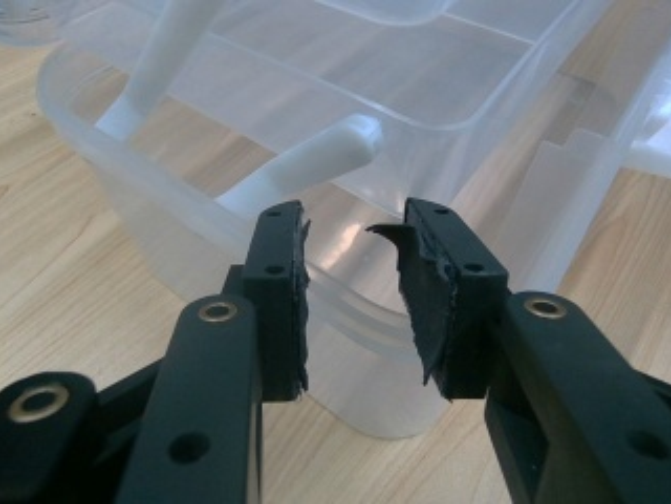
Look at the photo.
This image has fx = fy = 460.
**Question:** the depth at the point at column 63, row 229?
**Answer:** 25.0 centimetres

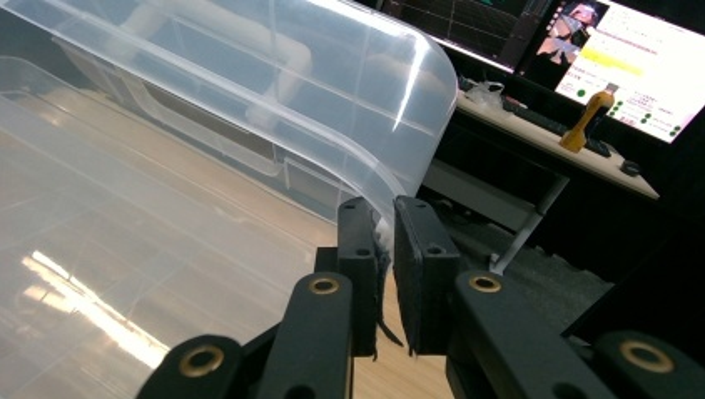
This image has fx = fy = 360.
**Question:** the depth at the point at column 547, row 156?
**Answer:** 111.2 centimetres

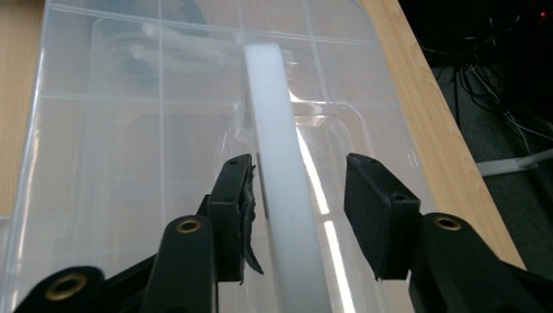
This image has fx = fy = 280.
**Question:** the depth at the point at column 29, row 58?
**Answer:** 29.3 centimetres

